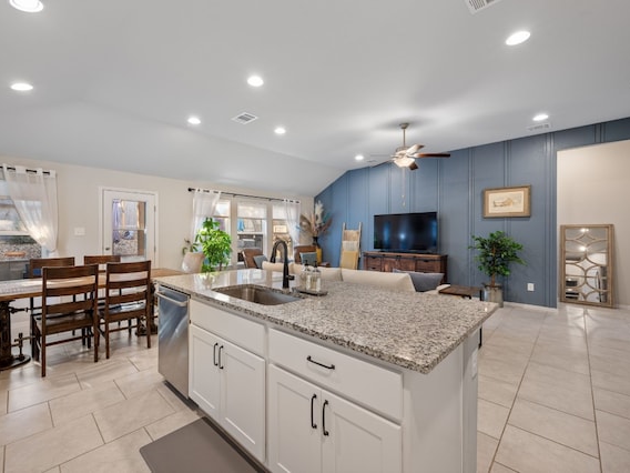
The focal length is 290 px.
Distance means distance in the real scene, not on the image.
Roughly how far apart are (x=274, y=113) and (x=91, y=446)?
147 inches

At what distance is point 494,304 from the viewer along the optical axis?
1.68m

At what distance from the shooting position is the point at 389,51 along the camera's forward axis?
2.56 m

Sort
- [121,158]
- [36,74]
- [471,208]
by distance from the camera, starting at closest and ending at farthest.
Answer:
[36,74] → [121,158] → [471,208]

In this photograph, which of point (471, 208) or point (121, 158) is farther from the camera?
point (471, 208)

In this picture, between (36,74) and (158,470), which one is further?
(36,74)

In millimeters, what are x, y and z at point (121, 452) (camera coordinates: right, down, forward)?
(-1162, 1292, 1681)

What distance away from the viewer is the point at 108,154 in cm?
441

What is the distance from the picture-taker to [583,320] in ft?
15.0

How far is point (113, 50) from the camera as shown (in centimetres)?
233

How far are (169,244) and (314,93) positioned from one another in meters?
3.99

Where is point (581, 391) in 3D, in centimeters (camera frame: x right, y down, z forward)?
(217, 127, 251)

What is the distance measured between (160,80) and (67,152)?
2.43 m

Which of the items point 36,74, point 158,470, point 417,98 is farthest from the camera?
point 417,98

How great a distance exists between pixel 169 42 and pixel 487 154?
5.50m

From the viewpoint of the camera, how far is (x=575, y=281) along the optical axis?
5.65 m

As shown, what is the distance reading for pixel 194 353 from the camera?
202 cm

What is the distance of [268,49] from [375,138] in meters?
2.95

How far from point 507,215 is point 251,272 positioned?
4827mm

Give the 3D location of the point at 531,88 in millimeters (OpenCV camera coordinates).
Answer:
(2376, -1631, 3348)

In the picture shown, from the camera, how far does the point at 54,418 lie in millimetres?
1945

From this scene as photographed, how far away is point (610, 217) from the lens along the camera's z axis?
536 centimetres

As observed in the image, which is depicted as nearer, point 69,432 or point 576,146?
point 69,432
